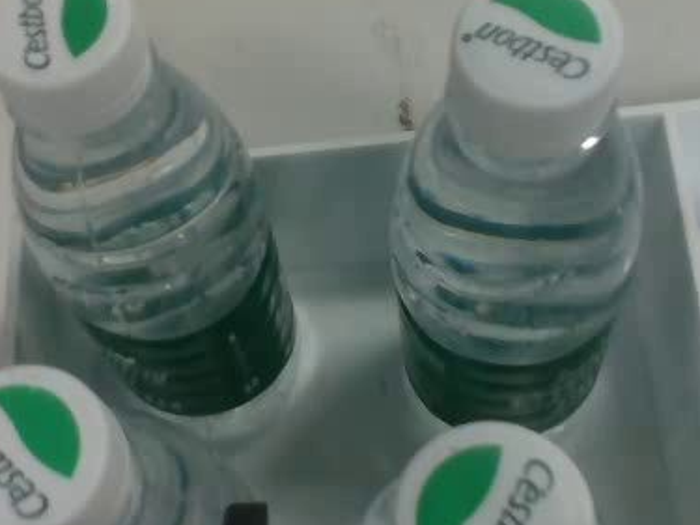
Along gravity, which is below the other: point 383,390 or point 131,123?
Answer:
Point 383,390
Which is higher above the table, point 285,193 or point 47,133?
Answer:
Point 47,133
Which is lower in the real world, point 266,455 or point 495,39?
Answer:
Point 266,455
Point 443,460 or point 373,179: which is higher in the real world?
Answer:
Point 443,460
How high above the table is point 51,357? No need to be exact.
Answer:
Roughly 2 inches
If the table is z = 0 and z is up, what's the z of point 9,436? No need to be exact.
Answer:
Roughly 7 inches
